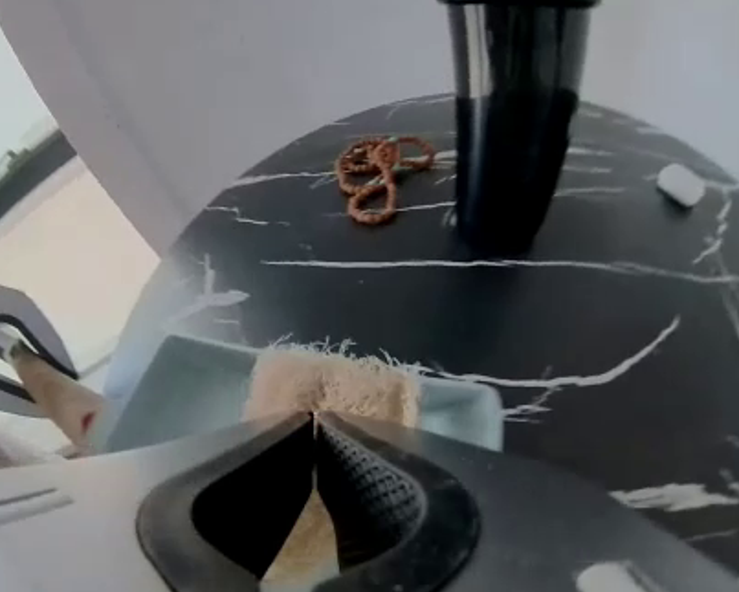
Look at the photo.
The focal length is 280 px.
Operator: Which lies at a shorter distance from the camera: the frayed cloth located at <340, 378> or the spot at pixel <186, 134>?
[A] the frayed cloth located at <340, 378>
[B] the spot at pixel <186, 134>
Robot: [A] the frayed cloth located at <340, 378>
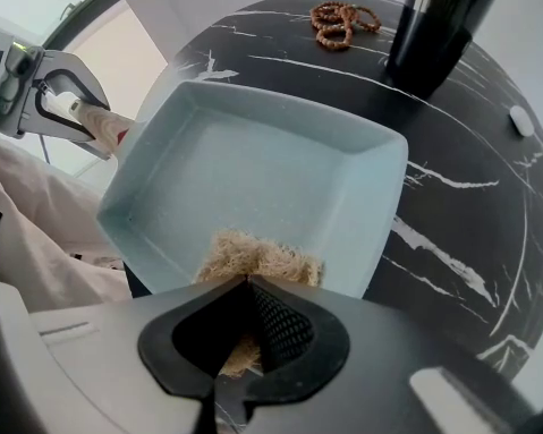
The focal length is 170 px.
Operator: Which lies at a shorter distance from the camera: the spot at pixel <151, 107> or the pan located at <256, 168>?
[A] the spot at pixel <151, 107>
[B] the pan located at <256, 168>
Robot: [B] the pan located at <256, 168>
